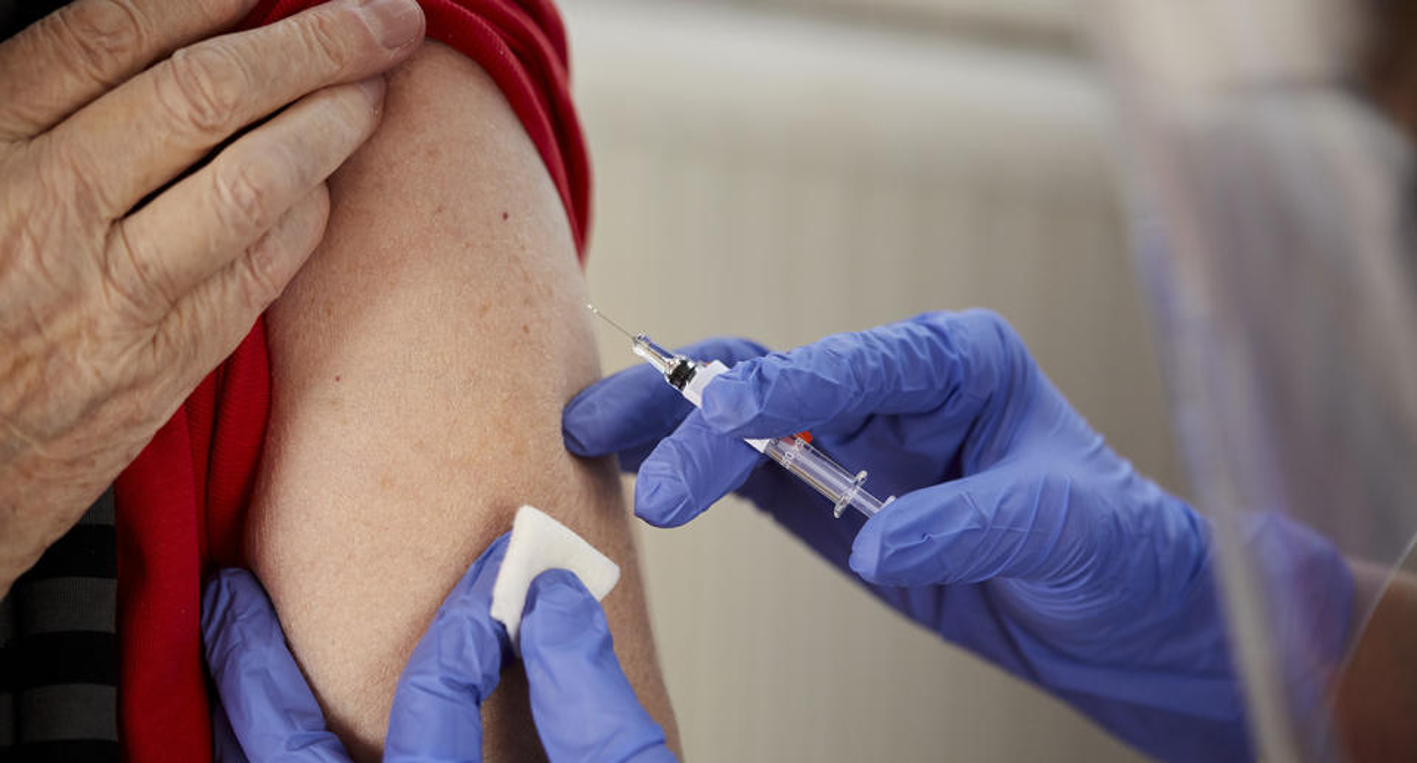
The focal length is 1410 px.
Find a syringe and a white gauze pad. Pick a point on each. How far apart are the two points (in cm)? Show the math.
Syringe: pixel (775, 449), depth ~ 40.1 cm
White gauze pad: pixel (539, 558), depth ~ 35.1 cm
Offset across the image ~ 6.6 cm
Depth offset = 40.1 - 35.1 = 5.0 cm
Total distance = sqrt(offset across the image**2 + depth offset**2) = sqrt(6.6**2 + 5.0**2) = 8.3 cm
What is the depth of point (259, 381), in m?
0.356
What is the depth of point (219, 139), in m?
0.332
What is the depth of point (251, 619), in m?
0.358
